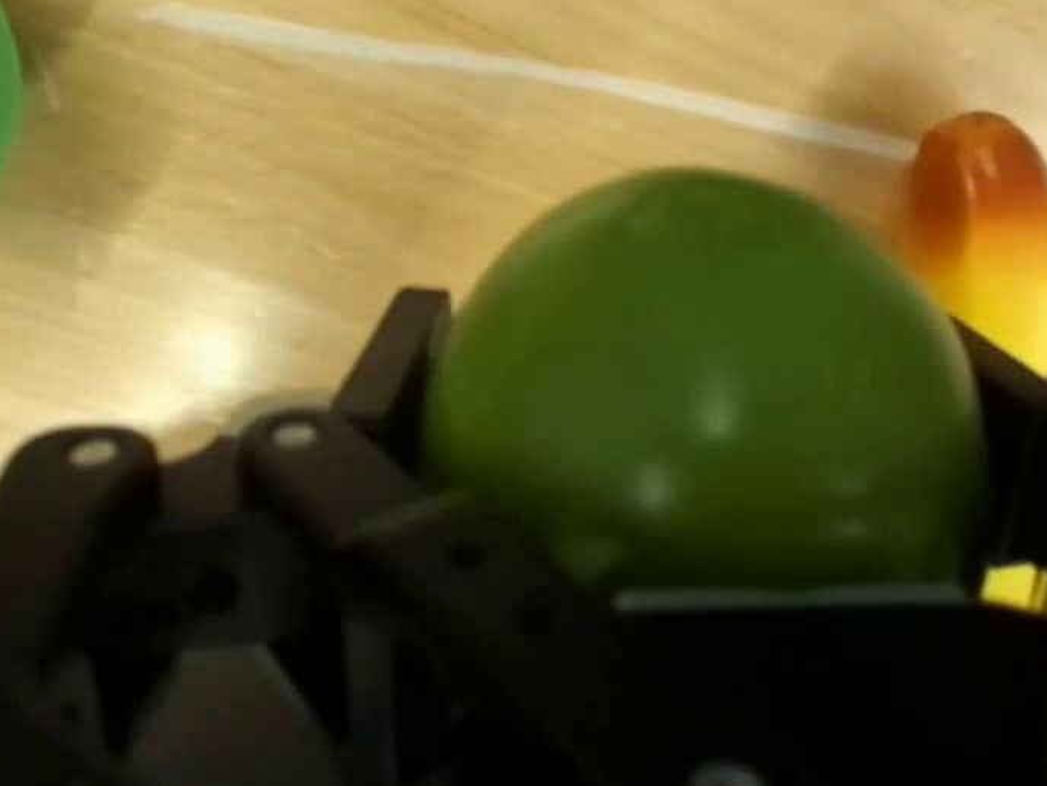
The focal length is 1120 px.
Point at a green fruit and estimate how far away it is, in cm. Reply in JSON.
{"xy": [702, 398], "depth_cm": 11.0}
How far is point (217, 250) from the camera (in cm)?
21.7
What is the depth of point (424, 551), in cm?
8.9
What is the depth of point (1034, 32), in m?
0.193
